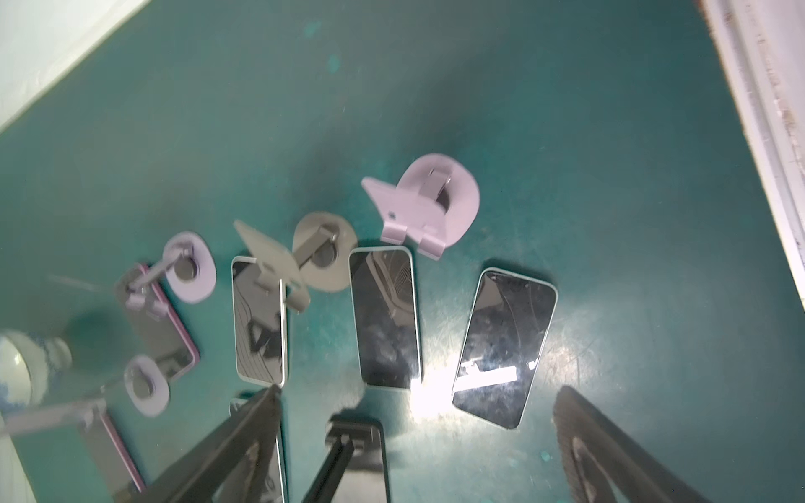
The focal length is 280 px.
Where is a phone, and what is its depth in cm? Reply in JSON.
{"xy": [505, 343], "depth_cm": 28.1}
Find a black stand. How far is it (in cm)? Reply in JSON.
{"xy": [356, 443], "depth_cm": 31.4}
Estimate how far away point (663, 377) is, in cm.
25.3
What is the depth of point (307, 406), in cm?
35.4
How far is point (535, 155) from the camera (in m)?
0.26
